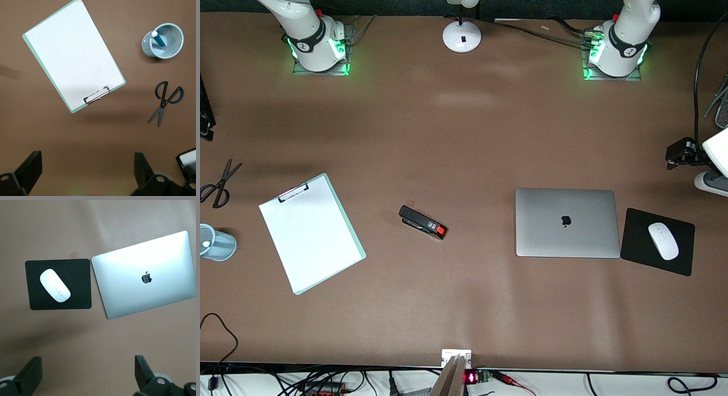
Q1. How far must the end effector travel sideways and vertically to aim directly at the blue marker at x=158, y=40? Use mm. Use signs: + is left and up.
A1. -176, 187

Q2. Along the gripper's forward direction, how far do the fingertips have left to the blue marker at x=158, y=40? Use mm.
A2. 292

